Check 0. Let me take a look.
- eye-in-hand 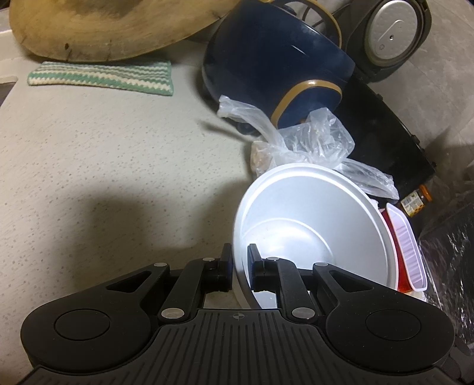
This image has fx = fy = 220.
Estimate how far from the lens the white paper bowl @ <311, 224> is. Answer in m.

0.192

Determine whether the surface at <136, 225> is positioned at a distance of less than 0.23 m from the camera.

Yes.

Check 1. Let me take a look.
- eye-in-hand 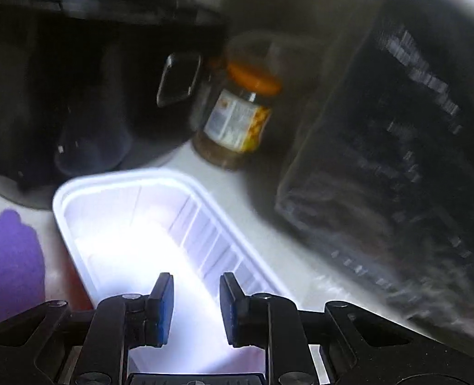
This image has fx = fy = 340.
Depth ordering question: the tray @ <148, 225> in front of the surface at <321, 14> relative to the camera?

Yes.

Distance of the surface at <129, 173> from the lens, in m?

0.251

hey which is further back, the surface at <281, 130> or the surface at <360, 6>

surface at <281, 130>

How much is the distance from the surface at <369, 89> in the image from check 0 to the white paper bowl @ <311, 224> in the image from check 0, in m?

0.320

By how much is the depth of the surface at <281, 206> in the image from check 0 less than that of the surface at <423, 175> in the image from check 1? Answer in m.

0.076

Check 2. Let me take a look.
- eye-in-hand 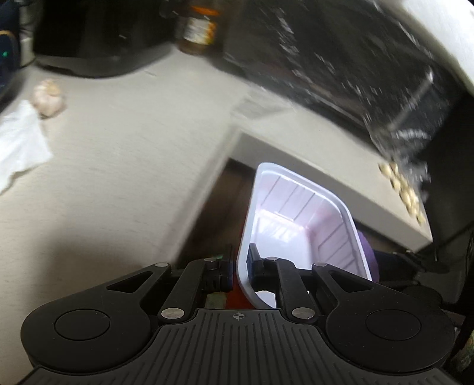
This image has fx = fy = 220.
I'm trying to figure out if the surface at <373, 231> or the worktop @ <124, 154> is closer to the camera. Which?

worktop @ <124, 154>

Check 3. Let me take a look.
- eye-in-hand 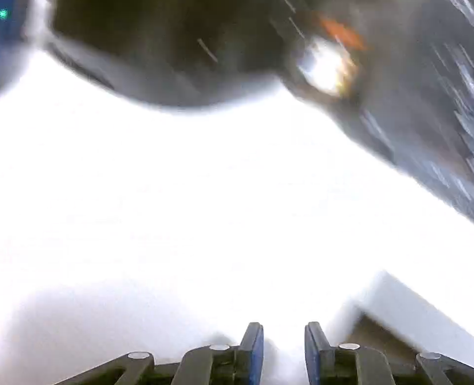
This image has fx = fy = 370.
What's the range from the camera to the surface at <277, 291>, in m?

0.229

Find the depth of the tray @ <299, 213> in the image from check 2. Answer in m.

0.231

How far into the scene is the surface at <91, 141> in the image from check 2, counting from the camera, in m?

0.207

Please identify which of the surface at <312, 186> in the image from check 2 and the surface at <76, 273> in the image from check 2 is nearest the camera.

surface at <76, 273> in the image from check 2

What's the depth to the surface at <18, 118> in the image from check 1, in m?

0.189

